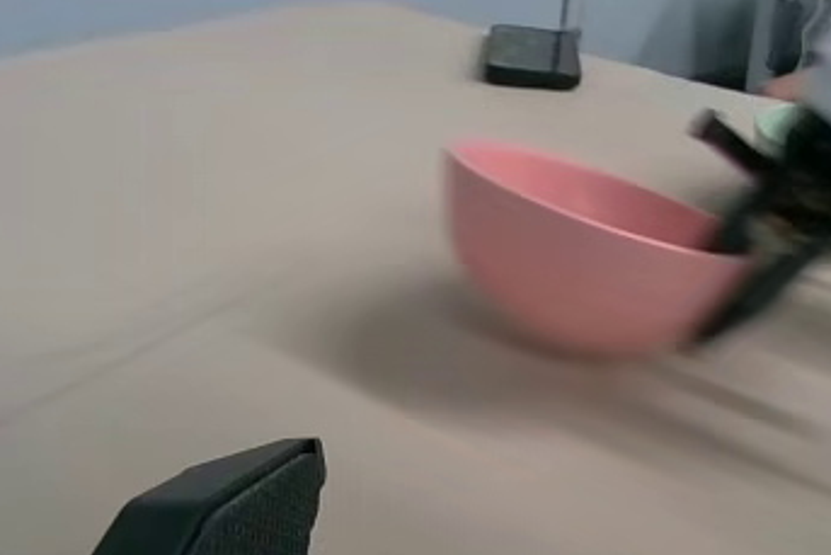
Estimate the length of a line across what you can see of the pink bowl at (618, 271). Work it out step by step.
Actual size ≈ 11.1 cm
Opposite edges: (447, 214), (716, 304)
Size in the image = √((716 - 447)² + (304 - 214)²) = 284 px
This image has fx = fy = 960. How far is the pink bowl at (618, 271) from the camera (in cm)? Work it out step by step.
Depth = focal length · actual size / size in the image = 960 · 11.1 / 284 = 37.5 cm
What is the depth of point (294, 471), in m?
0.10
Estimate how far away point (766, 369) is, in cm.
41.1
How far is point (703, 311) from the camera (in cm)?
36.7
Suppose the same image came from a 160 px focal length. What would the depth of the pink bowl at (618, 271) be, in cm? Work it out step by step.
Depth = focal length · actual size / size in the image = 160 · 11.1 / 284 = 6.3 cm
